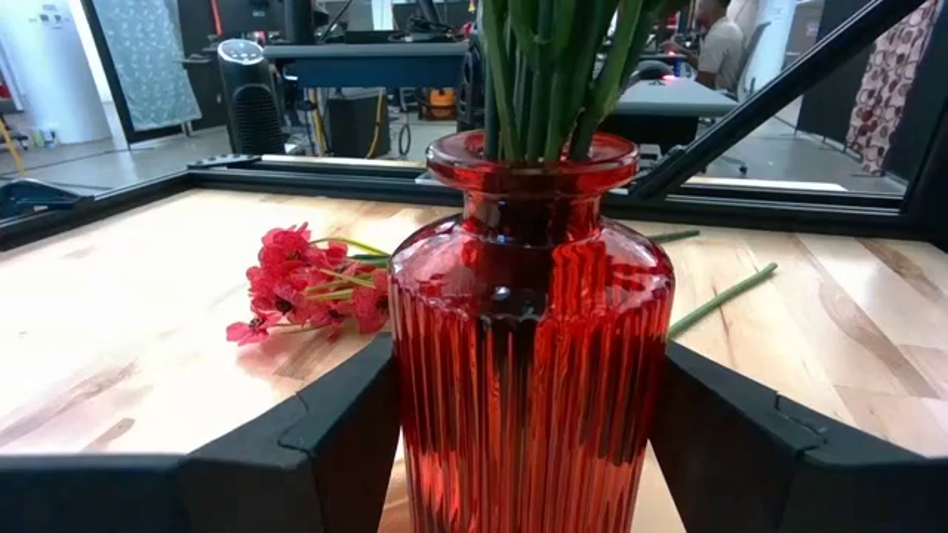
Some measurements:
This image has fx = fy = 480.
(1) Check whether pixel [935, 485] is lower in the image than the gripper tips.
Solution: yes
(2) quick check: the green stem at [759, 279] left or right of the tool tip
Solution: right
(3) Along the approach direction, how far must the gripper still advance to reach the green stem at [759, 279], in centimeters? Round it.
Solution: 21
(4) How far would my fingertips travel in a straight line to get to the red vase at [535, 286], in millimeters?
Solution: 37
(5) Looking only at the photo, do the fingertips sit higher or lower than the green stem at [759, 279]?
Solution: lower
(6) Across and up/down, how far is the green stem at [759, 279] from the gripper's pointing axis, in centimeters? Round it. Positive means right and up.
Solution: [18, -6]
